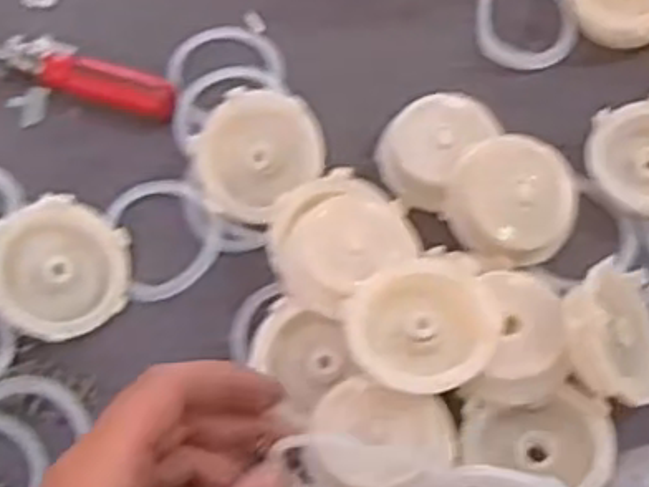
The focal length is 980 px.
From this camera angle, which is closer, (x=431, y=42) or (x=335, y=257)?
(x=335, y=257)

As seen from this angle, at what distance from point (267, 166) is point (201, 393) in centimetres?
14.2

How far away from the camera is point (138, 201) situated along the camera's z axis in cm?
42.8

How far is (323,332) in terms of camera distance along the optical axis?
0.382 m

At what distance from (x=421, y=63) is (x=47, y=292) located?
7.73 inches

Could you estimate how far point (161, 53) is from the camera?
467mm

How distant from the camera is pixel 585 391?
0.361m

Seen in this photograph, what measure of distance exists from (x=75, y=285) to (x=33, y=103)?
0.101m

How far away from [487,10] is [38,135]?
21.5 cm

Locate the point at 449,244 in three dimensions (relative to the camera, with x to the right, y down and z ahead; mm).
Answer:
(51, 0, 399)

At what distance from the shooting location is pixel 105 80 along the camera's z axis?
443 millimetres

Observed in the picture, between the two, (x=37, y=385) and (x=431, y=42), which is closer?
(x=37, y=385)

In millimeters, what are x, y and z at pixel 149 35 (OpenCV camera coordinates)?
(-83, -99, 474)

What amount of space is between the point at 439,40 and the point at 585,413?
0.628 feet

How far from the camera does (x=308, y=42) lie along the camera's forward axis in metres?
0.468

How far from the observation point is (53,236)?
0.405 metres

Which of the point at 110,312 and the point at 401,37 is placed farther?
the point at 401,37

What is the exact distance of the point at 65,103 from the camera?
1.497 feet

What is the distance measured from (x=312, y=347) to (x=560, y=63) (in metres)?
0.180

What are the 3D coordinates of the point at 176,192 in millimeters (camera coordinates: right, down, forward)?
(-64, -22, 428)

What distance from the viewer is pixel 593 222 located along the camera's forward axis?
0.415 m
